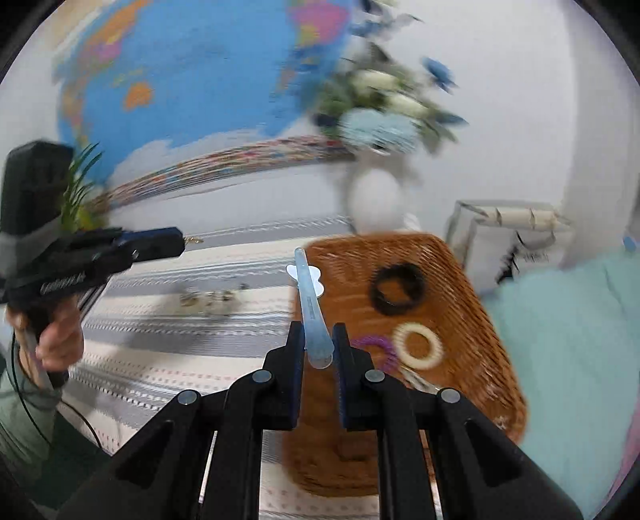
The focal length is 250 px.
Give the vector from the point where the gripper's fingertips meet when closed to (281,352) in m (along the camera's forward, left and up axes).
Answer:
(-0.035, 0.016, 0.001)

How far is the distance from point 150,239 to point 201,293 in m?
0.260

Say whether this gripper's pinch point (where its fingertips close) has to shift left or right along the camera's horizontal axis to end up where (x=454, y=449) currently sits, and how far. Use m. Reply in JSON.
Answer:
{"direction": "right", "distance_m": 0.035}

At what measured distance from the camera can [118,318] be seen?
1.149ft

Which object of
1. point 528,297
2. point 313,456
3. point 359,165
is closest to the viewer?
point 313,456

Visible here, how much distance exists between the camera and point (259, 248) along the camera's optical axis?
46.0cm

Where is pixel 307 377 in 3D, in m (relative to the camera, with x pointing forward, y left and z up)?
(0.216, 0.011, -0.105)

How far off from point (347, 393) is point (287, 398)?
0.066 ft

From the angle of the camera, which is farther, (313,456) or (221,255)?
(221,255)

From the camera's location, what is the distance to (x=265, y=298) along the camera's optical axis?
1.169 ft

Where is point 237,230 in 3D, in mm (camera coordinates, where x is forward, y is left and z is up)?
(505, 176, 77)

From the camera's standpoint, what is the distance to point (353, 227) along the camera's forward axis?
47.0cm

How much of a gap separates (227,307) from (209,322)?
3.7 cm

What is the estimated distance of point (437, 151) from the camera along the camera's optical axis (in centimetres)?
40.8

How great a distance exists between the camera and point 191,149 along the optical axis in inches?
16.67

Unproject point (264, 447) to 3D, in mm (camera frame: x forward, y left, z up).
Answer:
(188, 53, -177)

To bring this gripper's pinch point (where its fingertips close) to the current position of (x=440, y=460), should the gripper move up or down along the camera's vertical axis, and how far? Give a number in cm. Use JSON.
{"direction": "down", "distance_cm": 2.1}

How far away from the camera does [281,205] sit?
503mm

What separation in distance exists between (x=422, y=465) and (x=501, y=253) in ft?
1.710

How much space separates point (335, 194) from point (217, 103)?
1.008ft

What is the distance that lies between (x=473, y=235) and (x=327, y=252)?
288 mm

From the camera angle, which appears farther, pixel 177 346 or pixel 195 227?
pixel 195 227

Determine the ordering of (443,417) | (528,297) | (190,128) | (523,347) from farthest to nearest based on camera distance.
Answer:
(190,128) → (528,297) → (523,347) → (443,417)

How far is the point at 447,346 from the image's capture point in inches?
9.04

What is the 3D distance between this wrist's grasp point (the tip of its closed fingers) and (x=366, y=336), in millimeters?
142

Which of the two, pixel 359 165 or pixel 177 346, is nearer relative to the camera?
pixel 177 346

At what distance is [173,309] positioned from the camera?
1.177ft
